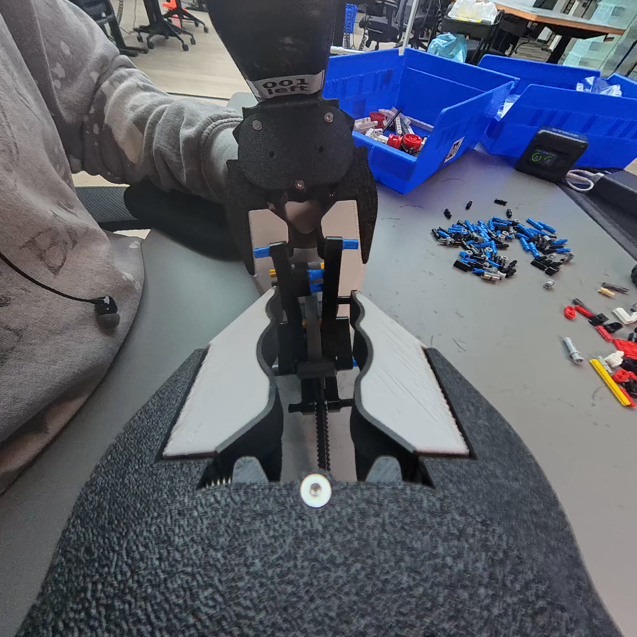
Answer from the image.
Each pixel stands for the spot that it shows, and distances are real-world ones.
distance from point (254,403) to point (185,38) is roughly 540.7cm
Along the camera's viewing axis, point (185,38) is 355.3cm out.
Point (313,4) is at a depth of 8.6cm.
